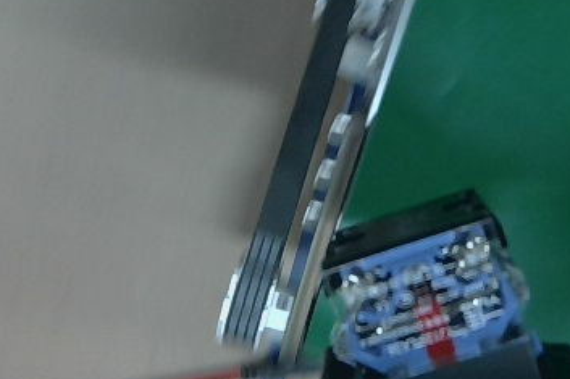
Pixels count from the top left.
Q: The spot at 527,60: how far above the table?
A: 75mm
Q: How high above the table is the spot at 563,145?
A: 76mm
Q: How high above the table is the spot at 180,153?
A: 0mm
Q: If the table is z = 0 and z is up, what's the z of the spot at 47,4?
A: 0mm
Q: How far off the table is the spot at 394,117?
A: 75mm
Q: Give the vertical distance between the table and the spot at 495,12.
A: 76mm
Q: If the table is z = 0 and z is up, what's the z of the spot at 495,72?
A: 76mm
